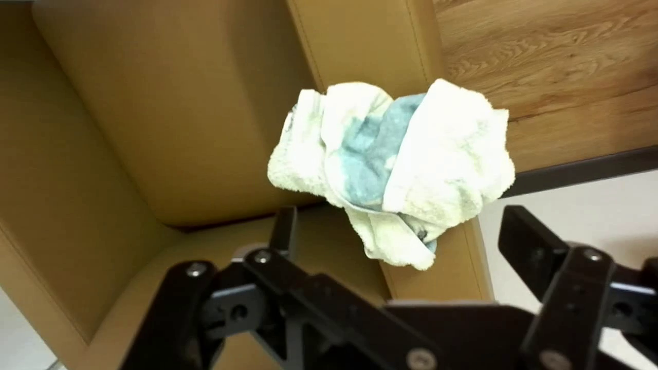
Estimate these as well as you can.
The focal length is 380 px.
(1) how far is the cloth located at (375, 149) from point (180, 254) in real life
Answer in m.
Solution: ~0.606 m.
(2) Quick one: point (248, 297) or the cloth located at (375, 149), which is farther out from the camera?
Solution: The cloth located at (375, 149).
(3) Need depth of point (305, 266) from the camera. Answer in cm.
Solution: ~61.3 cm.
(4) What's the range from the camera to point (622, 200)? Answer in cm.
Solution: ~82.2 cm.
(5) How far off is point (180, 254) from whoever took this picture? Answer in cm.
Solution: ~78.5 cm.
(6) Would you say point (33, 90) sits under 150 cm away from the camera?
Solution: Yes.
